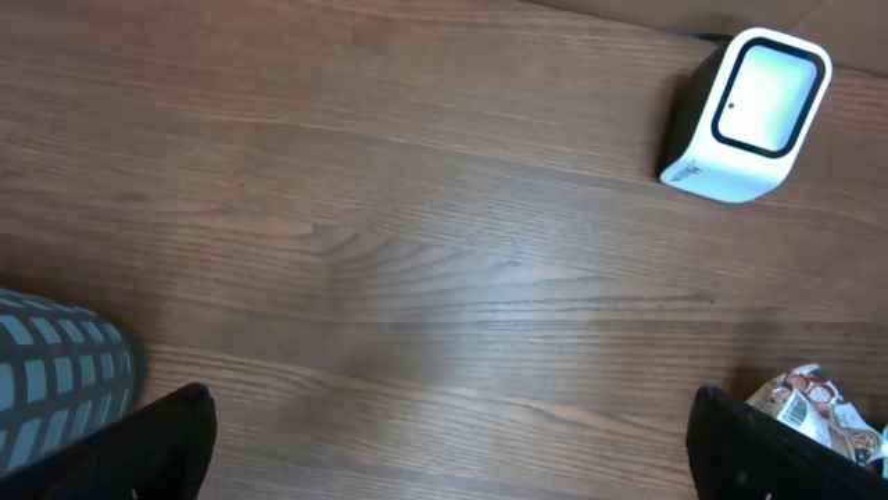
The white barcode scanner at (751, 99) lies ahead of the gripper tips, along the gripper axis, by 31.0 centimetres.
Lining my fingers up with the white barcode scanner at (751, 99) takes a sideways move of 24.8 centimetres to the right.
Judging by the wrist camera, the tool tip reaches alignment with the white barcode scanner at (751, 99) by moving up.
